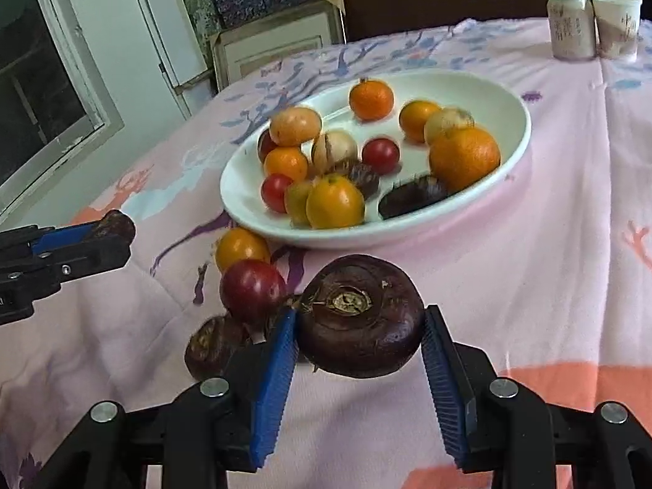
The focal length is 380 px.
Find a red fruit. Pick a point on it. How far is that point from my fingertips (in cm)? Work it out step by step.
Where the fingertips would meet: pixel (364, 325), depth ≈ 12.9 cm
Red fruit: pixel (254, 287), depth ≈ 20.0 cm
Ahead = object depth - fingertip depth = 20.0 - 12.9 = 7.1 cm
Right of the fingertips ≈ -5.9 cm
Down from the fingertips ≈ 0.0 cm
Distance = √(ahead² + right² + down²) = √(7.1² + (-5.9)² + 0.0²) = 9.2 cm
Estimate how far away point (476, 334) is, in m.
0.172
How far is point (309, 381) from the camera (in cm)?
17.6
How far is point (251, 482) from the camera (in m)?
0.134
